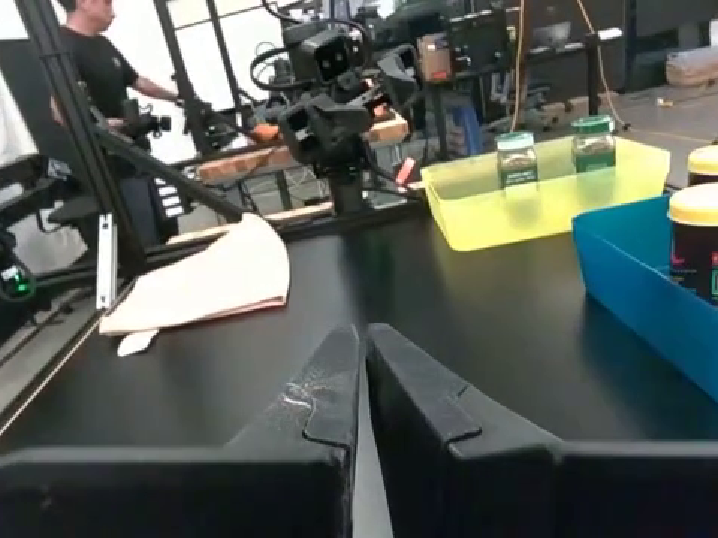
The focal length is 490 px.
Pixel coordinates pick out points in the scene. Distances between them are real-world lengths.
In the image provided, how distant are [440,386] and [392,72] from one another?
0.53m

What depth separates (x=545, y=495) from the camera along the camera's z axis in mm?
39

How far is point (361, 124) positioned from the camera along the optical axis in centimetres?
52.5

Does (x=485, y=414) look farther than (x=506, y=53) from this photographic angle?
No

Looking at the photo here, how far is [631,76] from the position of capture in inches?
189.80

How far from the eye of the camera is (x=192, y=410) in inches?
15.72

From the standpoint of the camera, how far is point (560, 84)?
4.20 metres

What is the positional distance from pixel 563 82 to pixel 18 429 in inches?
181.48

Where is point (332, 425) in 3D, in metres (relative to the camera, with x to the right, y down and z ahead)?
(-0.004, 0.020, 0.064)

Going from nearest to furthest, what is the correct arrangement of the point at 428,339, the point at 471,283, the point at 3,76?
1. the point at 428,339
2. the point at 471,283
3. the point at 3,76

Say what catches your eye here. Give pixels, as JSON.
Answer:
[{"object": "person", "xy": [93, 60]}]

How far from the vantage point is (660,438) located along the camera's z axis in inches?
11.34

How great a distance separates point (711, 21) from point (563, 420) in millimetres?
5907

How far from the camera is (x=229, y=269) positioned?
2.097ft

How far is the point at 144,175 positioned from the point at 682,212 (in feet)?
2.32

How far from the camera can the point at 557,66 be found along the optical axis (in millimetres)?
4136

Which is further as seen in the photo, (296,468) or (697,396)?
(697,396)

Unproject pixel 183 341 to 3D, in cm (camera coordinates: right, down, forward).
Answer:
(-19.0, 7.8, 51.7)
